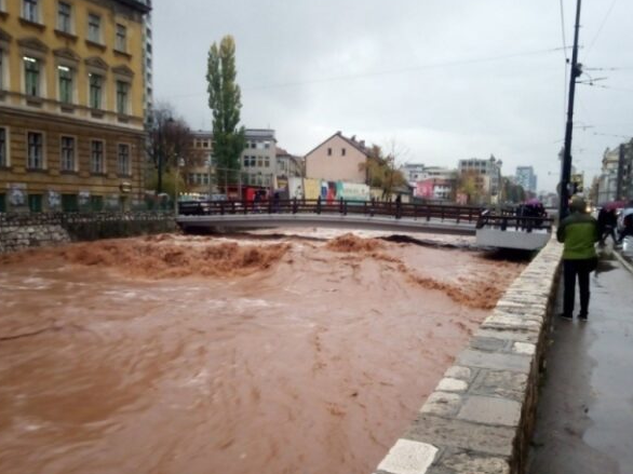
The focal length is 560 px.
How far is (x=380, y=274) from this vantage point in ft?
69.5

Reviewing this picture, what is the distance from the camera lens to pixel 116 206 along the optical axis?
31183mm

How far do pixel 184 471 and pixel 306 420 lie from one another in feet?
5.80

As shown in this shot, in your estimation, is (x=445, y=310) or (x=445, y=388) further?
(x=445, y=310)

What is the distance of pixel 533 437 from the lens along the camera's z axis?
4.21 metres

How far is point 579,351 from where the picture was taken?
6.63 meters

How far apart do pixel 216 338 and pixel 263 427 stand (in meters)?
4.92

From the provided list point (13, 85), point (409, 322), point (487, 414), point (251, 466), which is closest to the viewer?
point (487, 414)

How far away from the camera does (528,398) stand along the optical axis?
390 centimetres

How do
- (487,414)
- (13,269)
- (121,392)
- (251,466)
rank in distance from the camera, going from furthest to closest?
(13,269)
(121,392)
(251,466)
(487,414)

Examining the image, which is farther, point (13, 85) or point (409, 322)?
point (13, 85)

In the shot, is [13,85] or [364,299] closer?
[364,299]

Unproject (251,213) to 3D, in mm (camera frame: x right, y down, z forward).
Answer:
(-4276, -1536, 36910)

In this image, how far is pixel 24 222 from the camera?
25.4 metres

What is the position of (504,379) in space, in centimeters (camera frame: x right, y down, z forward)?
(132, 100, 390)

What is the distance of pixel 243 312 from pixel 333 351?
4.66 m

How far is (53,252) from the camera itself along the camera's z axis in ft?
84.1

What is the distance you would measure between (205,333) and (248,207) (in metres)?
26.1

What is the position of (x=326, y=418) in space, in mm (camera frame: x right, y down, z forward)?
(128, 2249, 6863)

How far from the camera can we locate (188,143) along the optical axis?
7089 cm

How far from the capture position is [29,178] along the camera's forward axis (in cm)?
2984

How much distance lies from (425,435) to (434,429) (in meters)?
0.12

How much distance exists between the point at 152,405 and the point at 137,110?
3274cm
